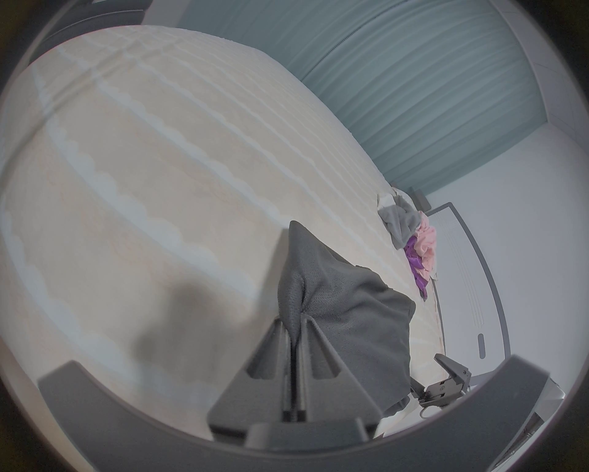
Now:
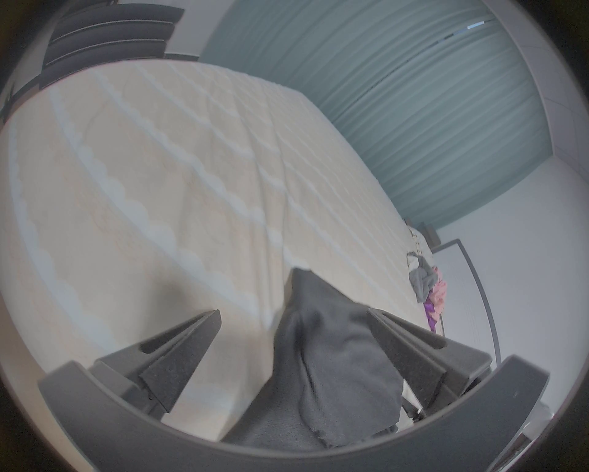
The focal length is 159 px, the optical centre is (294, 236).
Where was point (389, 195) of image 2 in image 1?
[371, 156]
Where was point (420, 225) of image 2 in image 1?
[408, 190]
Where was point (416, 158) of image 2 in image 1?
[396, 114]
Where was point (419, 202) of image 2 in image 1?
[404, 163]
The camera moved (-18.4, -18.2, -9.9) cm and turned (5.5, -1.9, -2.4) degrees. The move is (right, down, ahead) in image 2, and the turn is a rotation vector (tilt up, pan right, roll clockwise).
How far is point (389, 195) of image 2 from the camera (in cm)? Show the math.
Match in image 1: (371, 156)
Lens distortion: too large to triangulate
Depth by eye ≈ 150.3 cm
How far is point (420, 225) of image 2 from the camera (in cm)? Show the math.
Match in image 1: (408, 190)
Lens distortion: too large to triangulate
Depth by eye ≈ 161.9 cm
